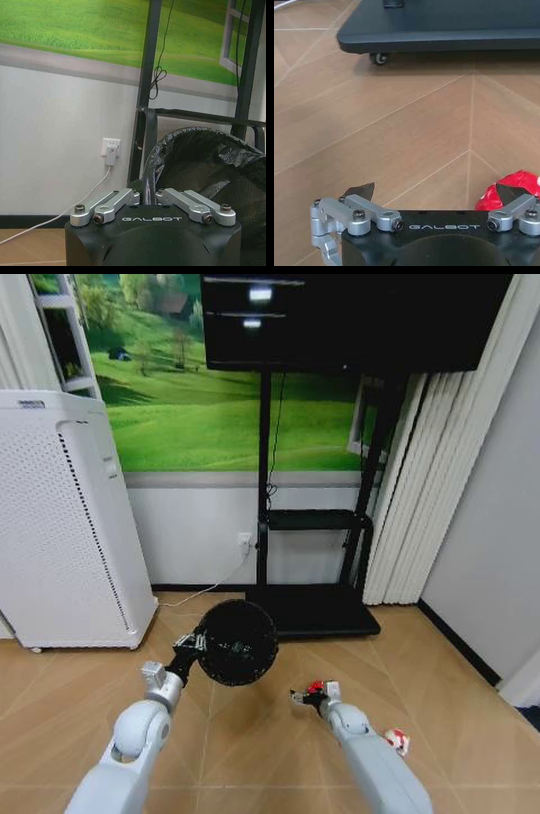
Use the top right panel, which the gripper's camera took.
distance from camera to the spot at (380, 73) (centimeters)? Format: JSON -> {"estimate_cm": 52.2}
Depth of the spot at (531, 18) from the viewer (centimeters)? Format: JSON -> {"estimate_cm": 42.2}
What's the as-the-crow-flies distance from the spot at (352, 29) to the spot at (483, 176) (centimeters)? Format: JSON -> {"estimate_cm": 35.1}
